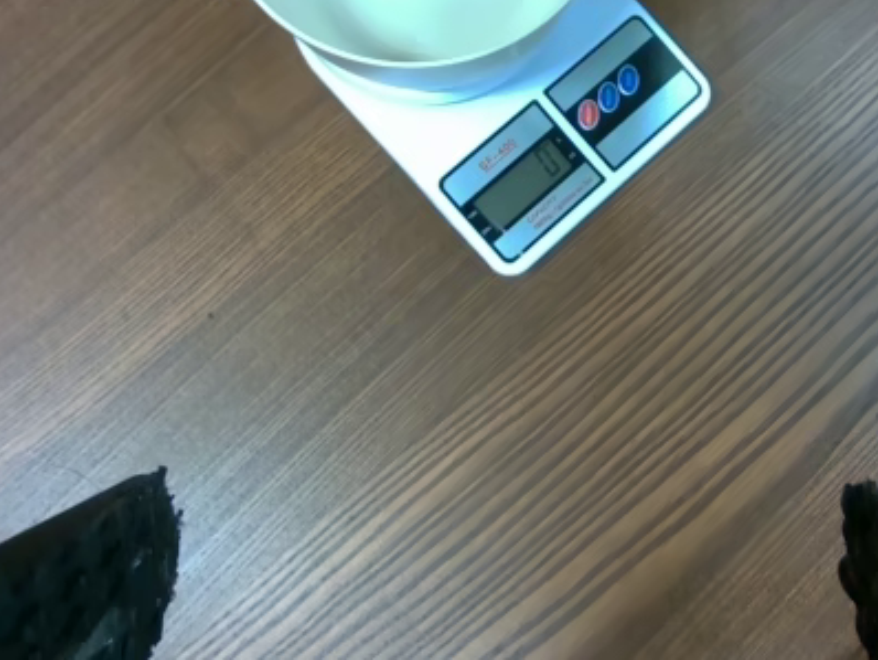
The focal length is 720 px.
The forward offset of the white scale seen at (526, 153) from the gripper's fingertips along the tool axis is 28.2 cm.
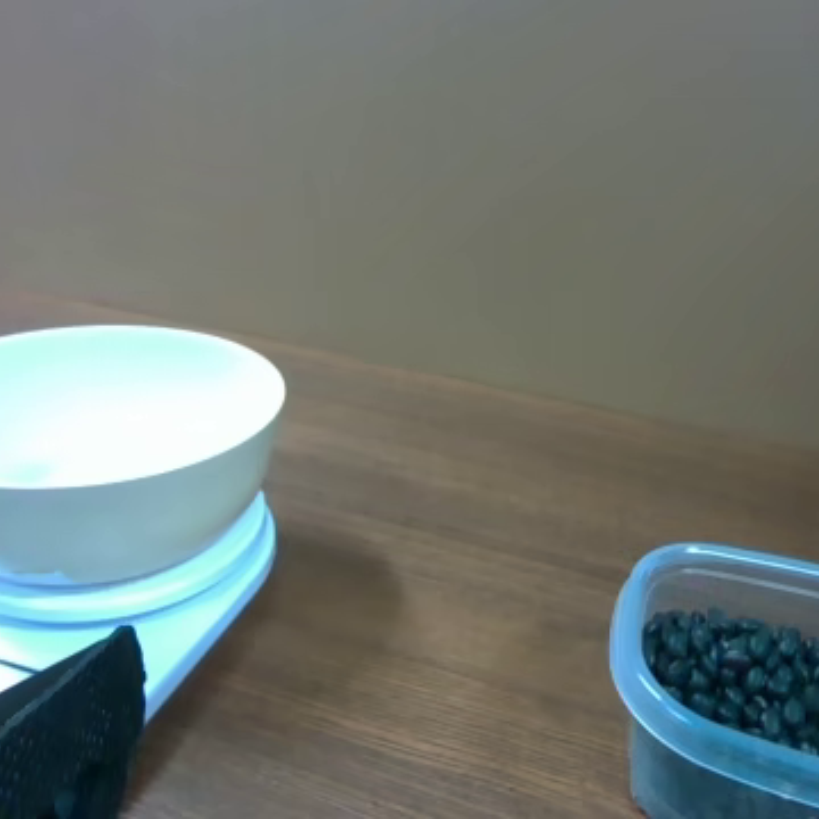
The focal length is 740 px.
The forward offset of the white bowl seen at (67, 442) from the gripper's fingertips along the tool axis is 27.4 cm.
